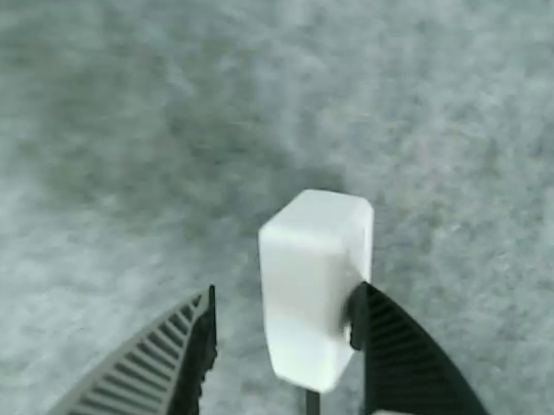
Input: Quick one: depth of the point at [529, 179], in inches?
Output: About 5.3in
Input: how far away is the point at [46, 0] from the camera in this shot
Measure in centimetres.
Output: About 11.8cm
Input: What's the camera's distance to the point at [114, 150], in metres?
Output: About 0.131m
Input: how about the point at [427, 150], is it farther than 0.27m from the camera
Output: No
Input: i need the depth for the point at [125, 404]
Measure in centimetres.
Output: About 8.2cm
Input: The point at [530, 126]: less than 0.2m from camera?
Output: Yes
